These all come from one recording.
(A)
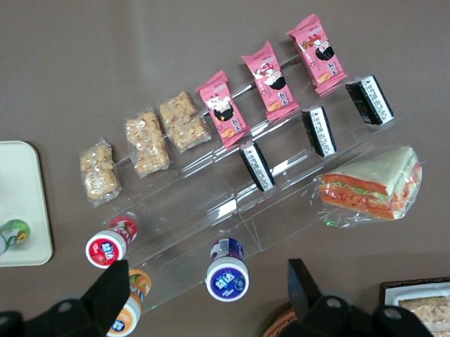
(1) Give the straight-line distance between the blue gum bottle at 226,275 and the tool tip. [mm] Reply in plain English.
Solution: Straight-line range from the fingertips to the blue gum bottle at 226,275: 203 mm.
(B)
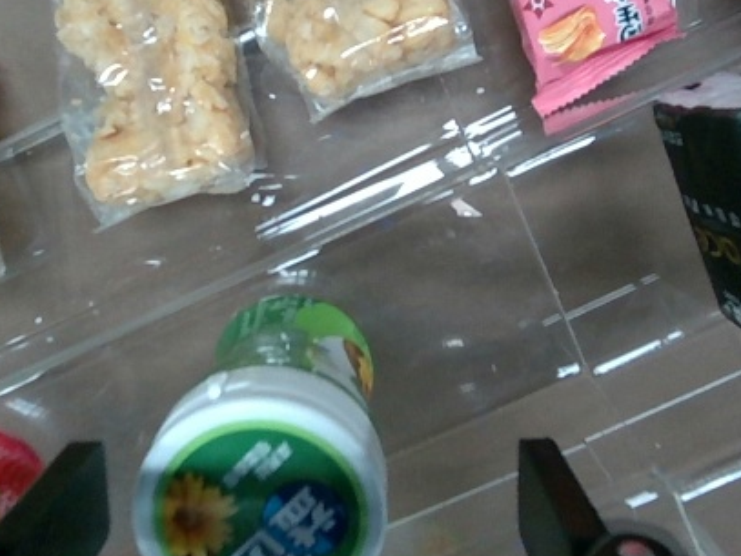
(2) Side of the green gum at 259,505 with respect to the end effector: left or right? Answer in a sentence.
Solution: In the photo, the green gum at 259,505 is found to the left of the gripper.
